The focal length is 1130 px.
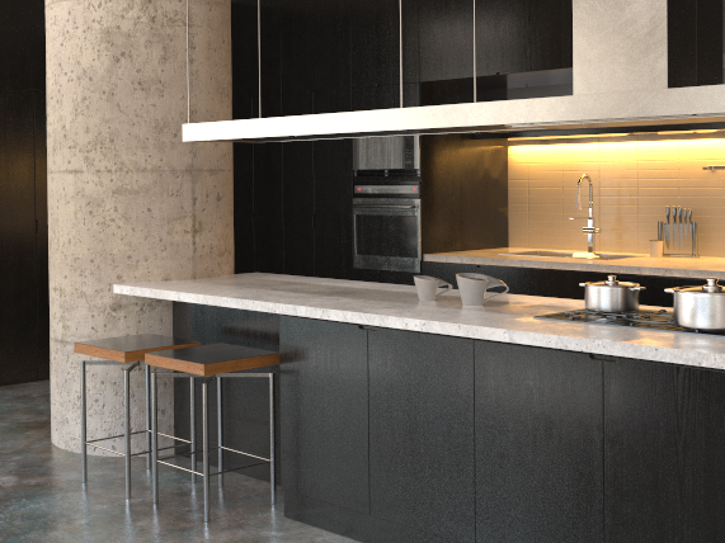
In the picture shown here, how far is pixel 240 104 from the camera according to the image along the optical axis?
9340 millimetres

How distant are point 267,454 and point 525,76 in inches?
134

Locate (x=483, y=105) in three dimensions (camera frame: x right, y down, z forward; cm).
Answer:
(47, -65, 439)

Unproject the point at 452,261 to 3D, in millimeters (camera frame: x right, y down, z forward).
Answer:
(620, -70, 7889)

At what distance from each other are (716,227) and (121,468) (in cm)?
418

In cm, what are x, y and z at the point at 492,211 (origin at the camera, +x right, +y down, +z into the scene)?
(97, -46, 860)

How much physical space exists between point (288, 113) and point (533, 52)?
7.81 feet

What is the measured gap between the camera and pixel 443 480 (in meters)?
4.38

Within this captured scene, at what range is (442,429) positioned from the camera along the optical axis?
437cm

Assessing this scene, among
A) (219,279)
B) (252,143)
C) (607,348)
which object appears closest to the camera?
(607,348)

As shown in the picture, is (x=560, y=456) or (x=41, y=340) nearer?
(x=560, y=456)

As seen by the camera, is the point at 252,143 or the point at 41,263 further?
the point at 252,143

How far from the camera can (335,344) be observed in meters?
4.75

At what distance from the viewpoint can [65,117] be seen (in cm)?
608

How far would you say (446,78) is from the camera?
7778mm

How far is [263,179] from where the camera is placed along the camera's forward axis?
9.20 metres

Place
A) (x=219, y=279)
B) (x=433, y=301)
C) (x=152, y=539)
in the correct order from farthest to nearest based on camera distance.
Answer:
1. (x=219, y=279)
2. (x=433, y=301)
3. (x=152, y=539)

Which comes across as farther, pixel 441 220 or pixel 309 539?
pixel 441 220

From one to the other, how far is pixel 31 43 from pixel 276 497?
14.7 ft

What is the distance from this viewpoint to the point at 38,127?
8.23 metres

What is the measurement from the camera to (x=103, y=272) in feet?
19.8

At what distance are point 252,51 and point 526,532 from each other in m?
5.96

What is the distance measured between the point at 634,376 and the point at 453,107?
1.33m
